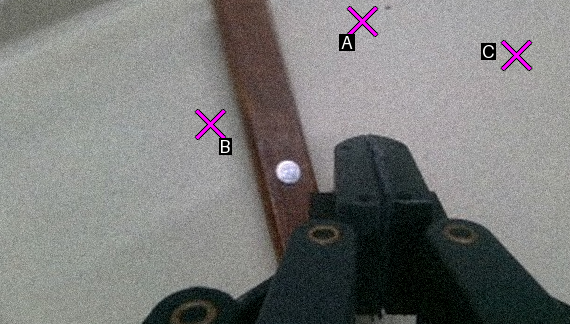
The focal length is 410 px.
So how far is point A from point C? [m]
~0.059 meters.
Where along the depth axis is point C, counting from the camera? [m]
~0.140 meters.
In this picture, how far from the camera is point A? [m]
~0.136 meters.
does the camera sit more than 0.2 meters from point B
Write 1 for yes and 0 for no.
0
